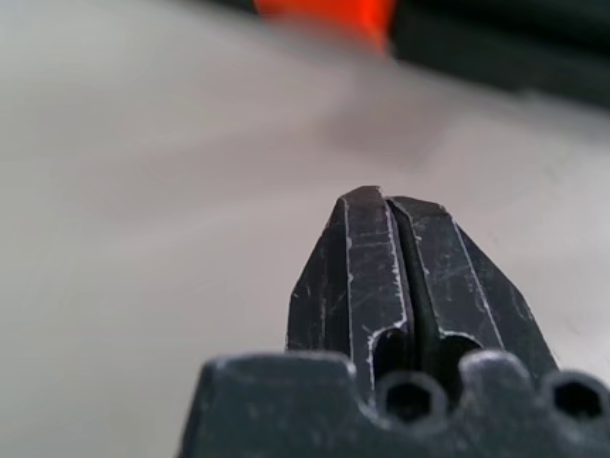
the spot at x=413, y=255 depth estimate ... 7.3cm
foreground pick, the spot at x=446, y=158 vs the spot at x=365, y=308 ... The spot at x=365, y=308
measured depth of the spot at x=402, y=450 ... 4.9cm
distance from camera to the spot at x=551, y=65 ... 13.0cm
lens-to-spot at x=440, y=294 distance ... 6.7cm
